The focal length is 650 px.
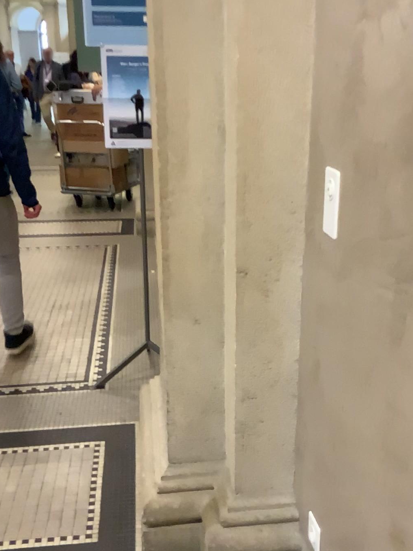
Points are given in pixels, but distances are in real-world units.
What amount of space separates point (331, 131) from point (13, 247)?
2086mm

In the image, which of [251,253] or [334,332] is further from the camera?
[251,253]

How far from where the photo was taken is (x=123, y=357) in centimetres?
333

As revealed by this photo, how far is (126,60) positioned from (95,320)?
159 cm

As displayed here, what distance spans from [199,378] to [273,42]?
95 cm

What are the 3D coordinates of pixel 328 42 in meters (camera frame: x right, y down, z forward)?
(0.25, -0.48, 1.36)

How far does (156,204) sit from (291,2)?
61 cm

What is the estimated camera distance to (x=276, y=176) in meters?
1.57

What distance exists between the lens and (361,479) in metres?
1.27

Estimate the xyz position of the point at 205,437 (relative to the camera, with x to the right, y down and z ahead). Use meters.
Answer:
(0.00, 0.49, 1.96)

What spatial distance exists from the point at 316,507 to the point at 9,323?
2.07 metres

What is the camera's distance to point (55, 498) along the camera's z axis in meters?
2.27

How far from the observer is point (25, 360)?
3.34 metres

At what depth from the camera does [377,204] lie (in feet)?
3.73

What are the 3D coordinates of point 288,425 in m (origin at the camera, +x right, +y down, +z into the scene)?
(0.23, 0.42, 1.80)

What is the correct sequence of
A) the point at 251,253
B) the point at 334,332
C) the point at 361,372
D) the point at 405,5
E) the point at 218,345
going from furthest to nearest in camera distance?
the point at 218,345, the point at 251,253, the point at 334,332, the point at 361,372, the point at 405,5

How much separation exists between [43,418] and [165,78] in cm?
171

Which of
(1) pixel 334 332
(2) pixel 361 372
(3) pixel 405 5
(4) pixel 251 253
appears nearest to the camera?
(3) pixel 405 5

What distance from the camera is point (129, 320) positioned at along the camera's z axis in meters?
3.61

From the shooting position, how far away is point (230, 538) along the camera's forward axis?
1804 mm

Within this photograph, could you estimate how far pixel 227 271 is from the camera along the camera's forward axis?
169cm

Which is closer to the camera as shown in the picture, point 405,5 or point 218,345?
point 405,5
